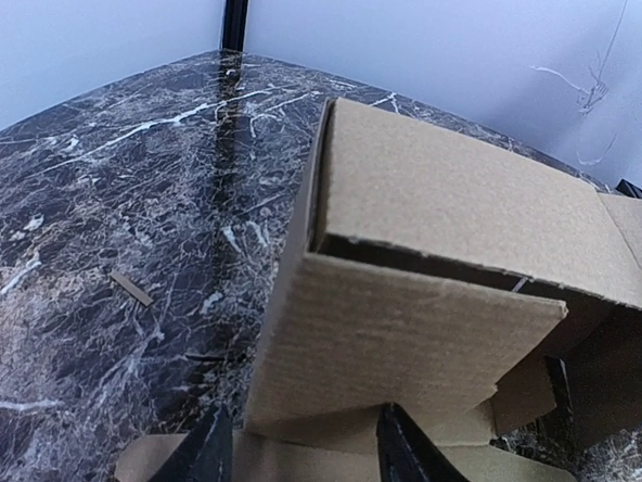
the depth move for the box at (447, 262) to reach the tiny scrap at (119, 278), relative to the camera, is farther
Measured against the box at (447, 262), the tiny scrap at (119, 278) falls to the left in the image.
